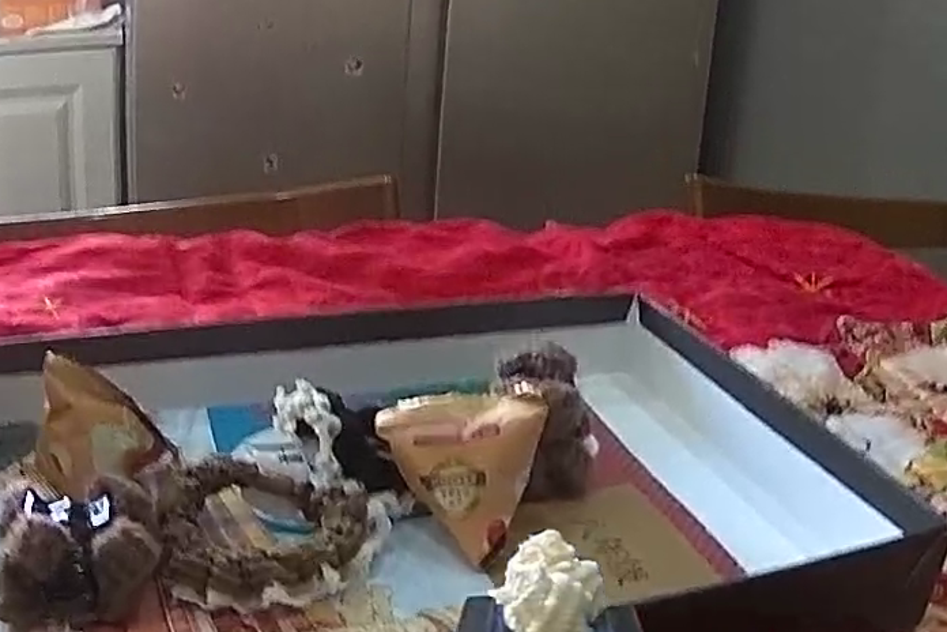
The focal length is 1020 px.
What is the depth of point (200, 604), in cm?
28.4
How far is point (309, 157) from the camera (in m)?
1.400
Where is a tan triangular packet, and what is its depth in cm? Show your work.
Location: (472, 476)
Edge pixels: (415, 499), (548, 417)
Size in the image = sqrt((548 - 415)^2 + (499 - 417)^2) = 156 px
Actual size: about 5.1 cm
Distance from the camera = focal length * actual size / size in the image = 1020 * 5.1 / 156 = 33.3 cm
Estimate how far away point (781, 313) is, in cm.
56.5
